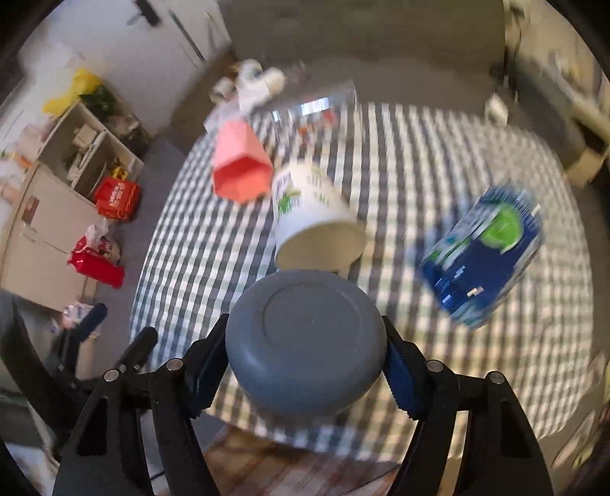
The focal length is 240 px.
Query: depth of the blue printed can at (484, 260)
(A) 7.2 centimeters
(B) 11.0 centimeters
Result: (B)
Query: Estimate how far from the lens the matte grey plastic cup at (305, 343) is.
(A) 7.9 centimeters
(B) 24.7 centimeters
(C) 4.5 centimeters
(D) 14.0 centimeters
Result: (A)
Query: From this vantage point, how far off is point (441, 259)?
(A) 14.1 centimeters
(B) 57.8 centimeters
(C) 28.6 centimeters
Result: (A)
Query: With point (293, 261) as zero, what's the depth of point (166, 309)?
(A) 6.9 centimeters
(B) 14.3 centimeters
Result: (A)
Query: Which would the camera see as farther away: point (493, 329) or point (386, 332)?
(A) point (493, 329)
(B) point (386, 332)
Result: (A)
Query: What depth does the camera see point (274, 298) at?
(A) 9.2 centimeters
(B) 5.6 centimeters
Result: (A)
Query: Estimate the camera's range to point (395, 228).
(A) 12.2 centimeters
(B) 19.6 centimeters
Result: (B)
